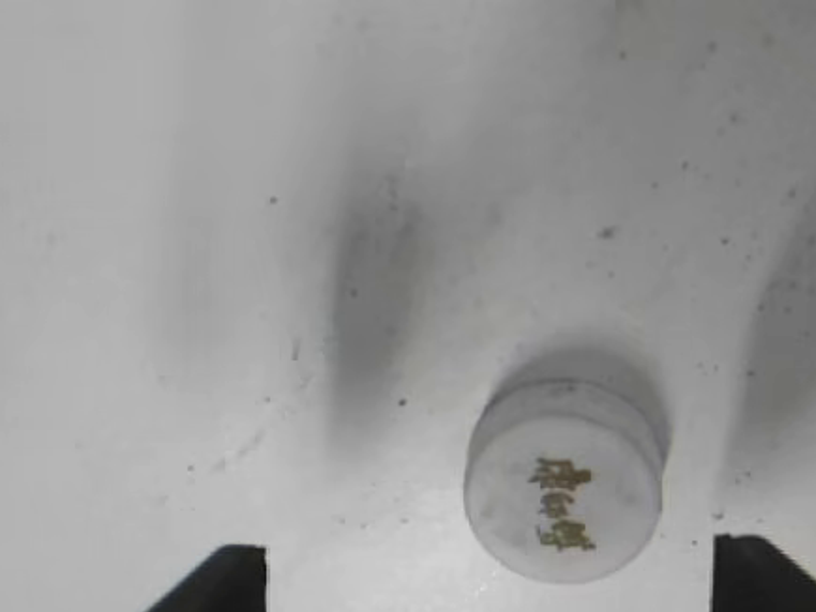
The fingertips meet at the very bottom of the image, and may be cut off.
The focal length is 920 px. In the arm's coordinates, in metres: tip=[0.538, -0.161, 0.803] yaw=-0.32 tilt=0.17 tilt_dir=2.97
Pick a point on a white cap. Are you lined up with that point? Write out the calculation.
White cap: pixel (563, 474)
Going straight down, the gripper lands at: (506, 542)
Offset right in the image ≈ 0.009 m
Offset up in the image ≈ 0.012 m
Image right, in the arm's axes = (cos(yaw), sin(yaw)) = (cos(-0.32), sin(-0.32)) = (0.949, -0.315)
Image up, in the arm's axes = (-sin(yaw), cos(yaw)) = (0.315, 0.949)
Move = offset right × image right + offset up × image up = 0.009 × (0.949, -0.315) + 0.012 × (0.315, 0.949) = (0.012, 0.009) m
New position = tip + move = (0.538, -0.161) + (0.012, 0.009) = (0.550, -0.152) m
Length of the move = √(0.012² + 0.009²) = 0.015 m
Lined up (within 0.02 m)? 0.015 < 0.02, so yes
